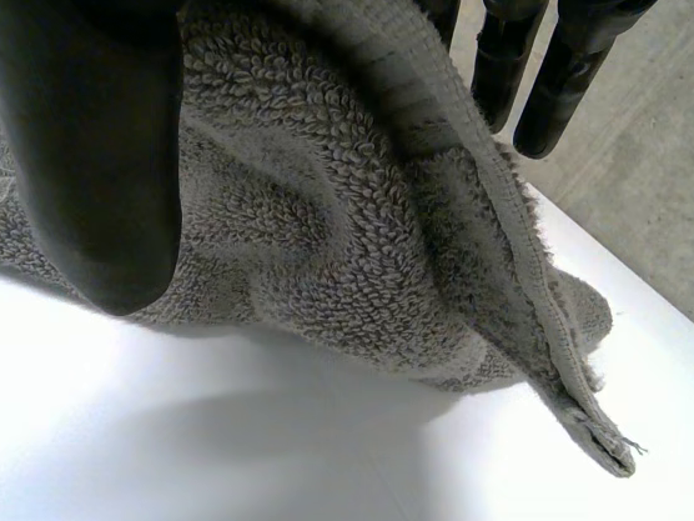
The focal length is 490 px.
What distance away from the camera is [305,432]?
222mm

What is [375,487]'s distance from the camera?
0.217 metres

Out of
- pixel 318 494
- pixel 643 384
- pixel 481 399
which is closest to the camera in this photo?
pixel 318 494

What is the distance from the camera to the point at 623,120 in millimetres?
616

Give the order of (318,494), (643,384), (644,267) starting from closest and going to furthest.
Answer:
(318,494), (643,384), (644,267)

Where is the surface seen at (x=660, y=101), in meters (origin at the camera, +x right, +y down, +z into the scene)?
(0.376, -0.190, 0.585)

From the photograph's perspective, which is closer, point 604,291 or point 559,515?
point 559,515

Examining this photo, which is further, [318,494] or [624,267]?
[624,267]

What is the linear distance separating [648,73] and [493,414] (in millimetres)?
529

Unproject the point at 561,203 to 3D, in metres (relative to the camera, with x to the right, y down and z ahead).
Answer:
(0.294, -0.079, 0.674)

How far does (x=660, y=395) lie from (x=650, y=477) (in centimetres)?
10.8

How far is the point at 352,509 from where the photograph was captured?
0.206m

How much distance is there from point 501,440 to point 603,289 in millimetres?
311

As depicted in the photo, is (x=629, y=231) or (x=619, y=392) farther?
(x=629, y=231)

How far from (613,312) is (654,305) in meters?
0.111

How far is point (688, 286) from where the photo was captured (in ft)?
1.858

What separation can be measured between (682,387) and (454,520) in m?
0.307

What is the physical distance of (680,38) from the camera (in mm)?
570

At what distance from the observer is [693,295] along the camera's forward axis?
563mm

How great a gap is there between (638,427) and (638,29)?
504 millimetres

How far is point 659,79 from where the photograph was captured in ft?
1.923

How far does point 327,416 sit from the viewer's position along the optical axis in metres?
0.232

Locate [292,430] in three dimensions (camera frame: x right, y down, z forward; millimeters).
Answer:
(-24, 76, 220)
